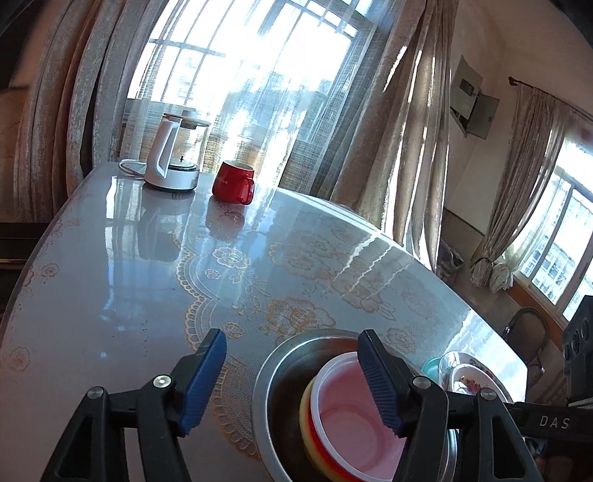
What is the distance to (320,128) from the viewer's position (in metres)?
1.131

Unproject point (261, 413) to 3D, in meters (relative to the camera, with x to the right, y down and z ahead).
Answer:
(-0.019, 0.095, 0.111)

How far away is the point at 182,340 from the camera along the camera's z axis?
19.1 cm

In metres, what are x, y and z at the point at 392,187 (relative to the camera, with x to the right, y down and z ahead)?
(0.467, -0.271, 1.120)

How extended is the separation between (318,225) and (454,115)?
1.987 m

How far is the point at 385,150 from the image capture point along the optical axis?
109.6 cm

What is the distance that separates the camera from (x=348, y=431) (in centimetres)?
16.4

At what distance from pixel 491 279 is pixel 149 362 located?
8.082 feet

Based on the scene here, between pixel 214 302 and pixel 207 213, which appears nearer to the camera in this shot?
pixel 214 302

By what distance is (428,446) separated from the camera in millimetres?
39

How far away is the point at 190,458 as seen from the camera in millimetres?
102

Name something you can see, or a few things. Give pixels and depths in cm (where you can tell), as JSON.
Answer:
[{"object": "red mug", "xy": [233, 182], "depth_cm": 52.1}, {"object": "pink bowl", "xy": [353, 420], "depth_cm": 17.6}, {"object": "steel bowl", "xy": [265, 372], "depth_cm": 13.9}, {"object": "teal dish", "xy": [431, 368], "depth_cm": 27.0}, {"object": "glass kettle", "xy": [175, 156]}, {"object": "round table", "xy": [113, 300], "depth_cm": 19.0}]

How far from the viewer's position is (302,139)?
3.693 feet

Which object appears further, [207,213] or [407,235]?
[407,235]

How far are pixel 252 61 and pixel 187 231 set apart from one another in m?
0.951

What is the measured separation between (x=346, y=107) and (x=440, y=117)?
60.6 centimetres

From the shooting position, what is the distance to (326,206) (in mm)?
920

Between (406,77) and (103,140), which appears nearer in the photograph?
(103,140)
